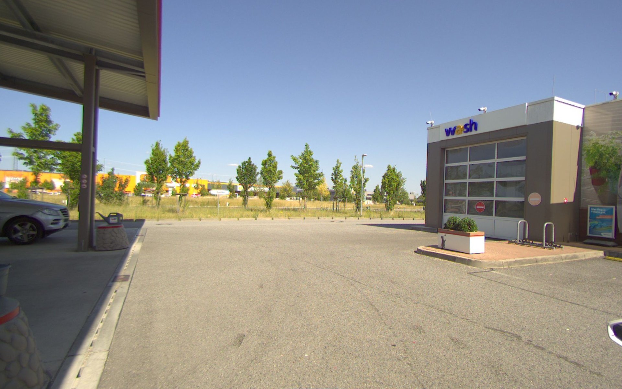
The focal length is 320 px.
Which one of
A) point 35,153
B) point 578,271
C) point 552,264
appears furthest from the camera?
point 35,153

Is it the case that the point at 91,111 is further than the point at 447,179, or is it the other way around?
the point at 447,179

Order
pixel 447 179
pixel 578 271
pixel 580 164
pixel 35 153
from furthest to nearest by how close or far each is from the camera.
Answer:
pixel 35 153, pixel 447 179, pixel 580 164, pixel 578 271

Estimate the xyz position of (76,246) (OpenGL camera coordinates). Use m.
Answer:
(-5.81, -1.17, -7.81)

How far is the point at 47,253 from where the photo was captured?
285 inches

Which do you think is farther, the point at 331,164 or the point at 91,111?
the point at 331,164

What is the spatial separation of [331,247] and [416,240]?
3199mm

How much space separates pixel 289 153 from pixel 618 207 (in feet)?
79.3

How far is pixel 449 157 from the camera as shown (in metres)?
15.2

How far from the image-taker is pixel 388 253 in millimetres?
7822

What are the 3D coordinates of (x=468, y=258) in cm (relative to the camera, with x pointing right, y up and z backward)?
(336, -129, -692)

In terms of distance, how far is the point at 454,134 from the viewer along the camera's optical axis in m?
13.1

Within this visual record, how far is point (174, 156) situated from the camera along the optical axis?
22.5 meters

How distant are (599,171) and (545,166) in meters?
1.86

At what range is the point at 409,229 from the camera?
43.8ft

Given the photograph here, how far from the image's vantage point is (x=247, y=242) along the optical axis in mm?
9456

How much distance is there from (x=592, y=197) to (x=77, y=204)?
1505 centimetres

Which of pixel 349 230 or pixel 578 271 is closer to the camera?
pixel 578 271

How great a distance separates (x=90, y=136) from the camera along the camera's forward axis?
846 centimetres

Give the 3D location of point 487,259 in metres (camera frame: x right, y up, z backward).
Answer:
(3.68, -1.27, -6.75)

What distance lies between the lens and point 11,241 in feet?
28.6

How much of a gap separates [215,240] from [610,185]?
12.4 metres

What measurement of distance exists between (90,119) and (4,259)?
3.72 metres
